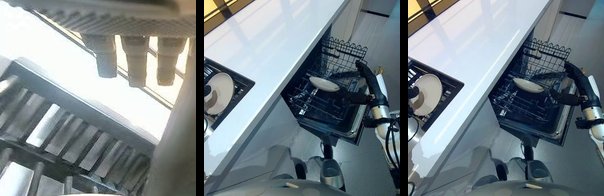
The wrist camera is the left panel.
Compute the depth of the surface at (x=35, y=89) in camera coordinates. 10.9in.
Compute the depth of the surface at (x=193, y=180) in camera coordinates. 2.5in.
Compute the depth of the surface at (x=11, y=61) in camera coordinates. 11.1in.
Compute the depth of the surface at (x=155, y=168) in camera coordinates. 3.2in.
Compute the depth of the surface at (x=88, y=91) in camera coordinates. 11.6in.
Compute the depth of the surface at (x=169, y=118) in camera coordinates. 2.8in.
